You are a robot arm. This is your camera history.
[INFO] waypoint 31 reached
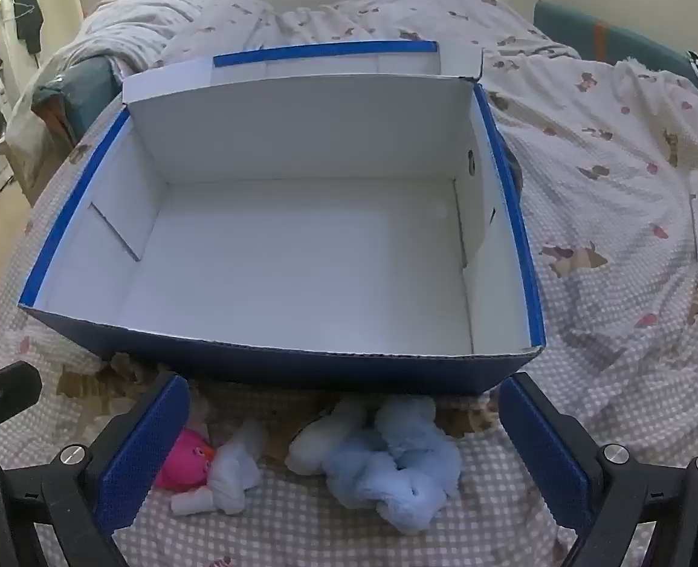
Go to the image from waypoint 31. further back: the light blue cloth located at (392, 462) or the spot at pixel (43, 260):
The spot at pixel (43, 260)
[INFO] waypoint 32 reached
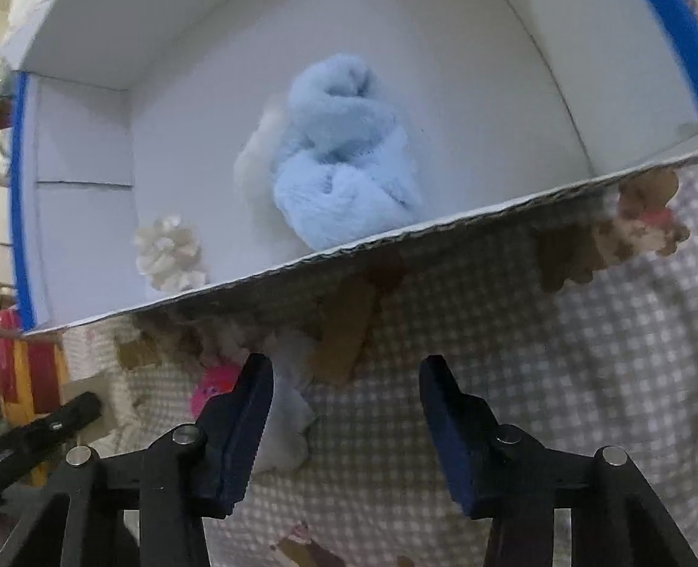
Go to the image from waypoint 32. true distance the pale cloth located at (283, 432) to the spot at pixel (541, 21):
223 millimeters
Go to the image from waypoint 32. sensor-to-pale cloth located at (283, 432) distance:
168 millimeters
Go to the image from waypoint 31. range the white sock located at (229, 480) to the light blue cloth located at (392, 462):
97 millimeters
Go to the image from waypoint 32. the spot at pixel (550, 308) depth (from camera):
127 millimeters
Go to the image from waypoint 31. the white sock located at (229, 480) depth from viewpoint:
191 millimeters
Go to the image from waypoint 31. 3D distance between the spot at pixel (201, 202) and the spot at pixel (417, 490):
351 millimeters
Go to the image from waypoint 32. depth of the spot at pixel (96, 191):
254 millimeters
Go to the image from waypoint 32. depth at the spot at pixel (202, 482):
67 millimeters
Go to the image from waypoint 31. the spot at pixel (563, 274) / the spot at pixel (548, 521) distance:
237 millimeters
